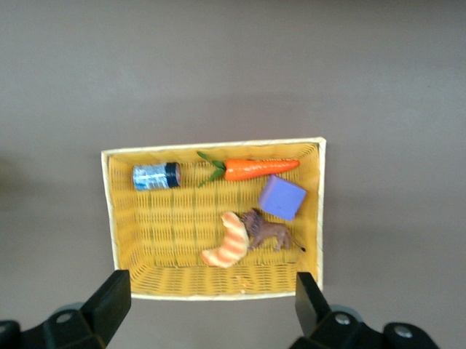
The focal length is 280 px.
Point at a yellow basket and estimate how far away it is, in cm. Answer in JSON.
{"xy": [162, 228], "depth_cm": 57.0}
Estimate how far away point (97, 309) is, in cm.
11.3
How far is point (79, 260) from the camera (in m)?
0.584
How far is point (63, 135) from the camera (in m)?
0.547
